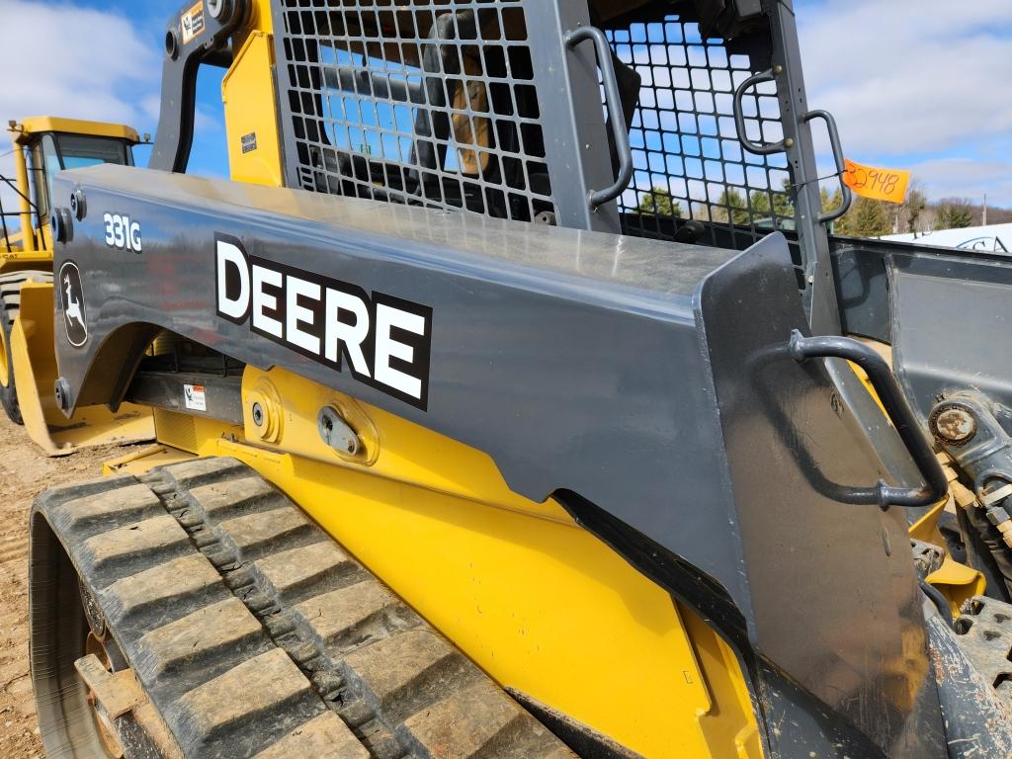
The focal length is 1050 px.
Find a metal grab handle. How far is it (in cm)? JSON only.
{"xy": [612, 108], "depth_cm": 222.8}
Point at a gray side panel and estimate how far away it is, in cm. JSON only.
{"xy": [498, 336], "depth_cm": 192.8}
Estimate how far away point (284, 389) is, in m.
2.865
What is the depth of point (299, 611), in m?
2.461
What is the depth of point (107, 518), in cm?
271.5
